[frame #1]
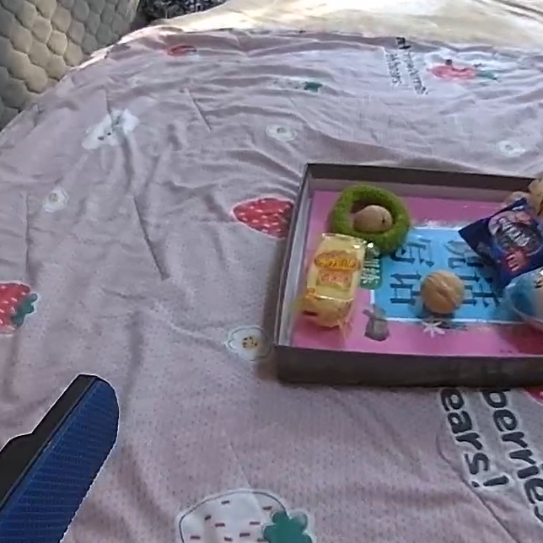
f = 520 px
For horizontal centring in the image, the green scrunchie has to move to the left.
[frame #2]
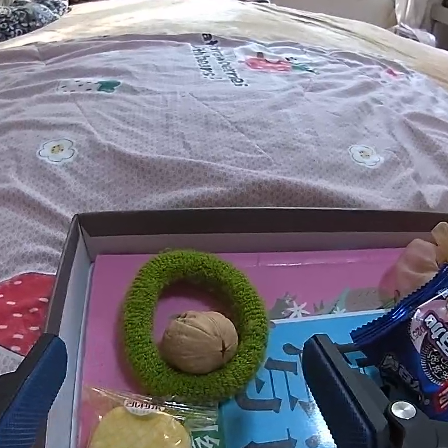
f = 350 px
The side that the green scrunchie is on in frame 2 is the left.
